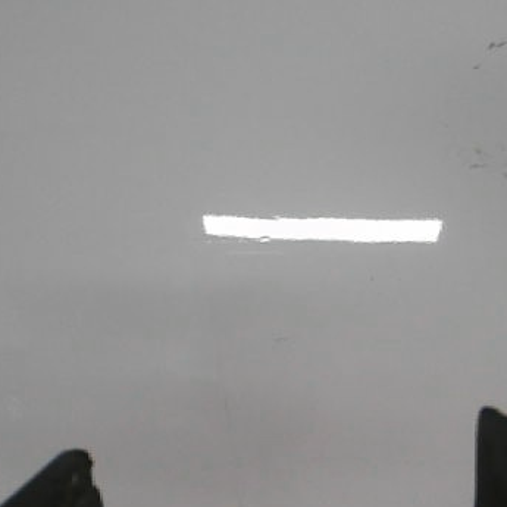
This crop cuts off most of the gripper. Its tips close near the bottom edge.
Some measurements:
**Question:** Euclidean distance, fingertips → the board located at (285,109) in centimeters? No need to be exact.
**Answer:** about 26 cm

